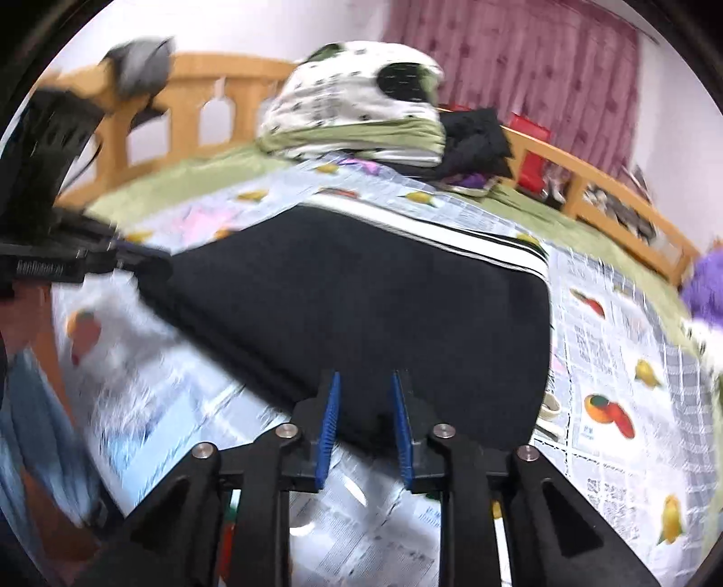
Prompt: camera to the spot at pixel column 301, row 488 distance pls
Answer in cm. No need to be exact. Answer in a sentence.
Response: The estimated depth of the spot at pixel column 301, row 488 from the camera is 7 centimeters.

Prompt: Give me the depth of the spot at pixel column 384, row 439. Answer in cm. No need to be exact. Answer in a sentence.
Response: Measured from the camera, the spot at pixel column 384, row 439 is 14 centimeters away.

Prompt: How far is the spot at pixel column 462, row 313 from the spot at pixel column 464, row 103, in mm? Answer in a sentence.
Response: A string stretched from the spot at pixel column 462, row 313 to the spot at pixel column 464, row 103 would measure 2444 millimeters.

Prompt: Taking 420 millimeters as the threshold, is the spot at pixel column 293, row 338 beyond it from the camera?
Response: no

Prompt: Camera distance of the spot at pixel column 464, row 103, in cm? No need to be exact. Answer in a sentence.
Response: In this image, the depth of the spot at pixel column 464, row 103 is roughly 177 centimeters.

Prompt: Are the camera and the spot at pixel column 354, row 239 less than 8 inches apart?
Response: no

